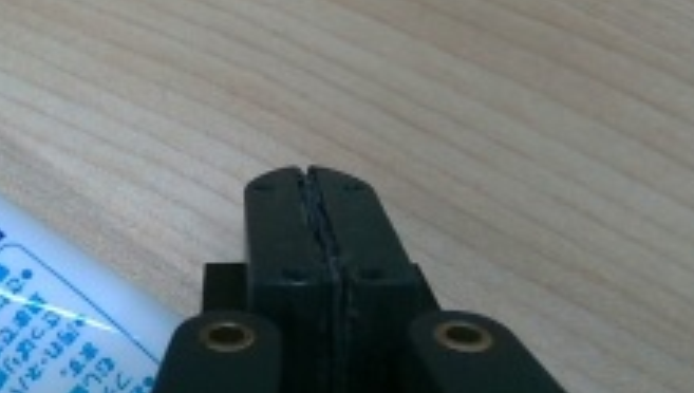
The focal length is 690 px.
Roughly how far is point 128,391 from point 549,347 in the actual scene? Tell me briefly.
approx 69 millimeters
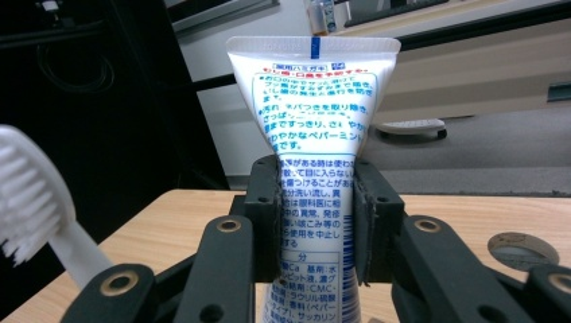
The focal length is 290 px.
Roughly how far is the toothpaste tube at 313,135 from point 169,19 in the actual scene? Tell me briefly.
approx 1393 millimeters
